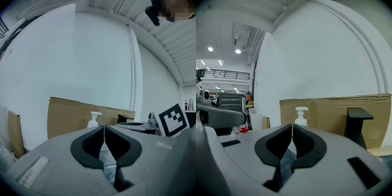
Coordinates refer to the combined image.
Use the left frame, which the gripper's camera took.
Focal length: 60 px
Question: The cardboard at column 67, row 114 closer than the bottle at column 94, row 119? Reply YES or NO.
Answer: NO

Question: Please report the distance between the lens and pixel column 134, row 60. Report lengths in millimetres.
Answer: 481 mm

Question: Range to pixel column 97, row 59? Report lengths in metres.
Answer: 0.420 m

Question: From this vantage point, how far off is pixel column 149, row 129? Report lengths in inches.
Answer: 3.1 in

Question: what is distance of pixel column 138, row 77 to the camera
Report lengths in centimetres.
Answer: 44.6 cm

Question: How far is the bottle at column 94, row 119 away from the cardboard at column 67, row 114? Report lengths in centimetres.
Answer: 17.5 cm

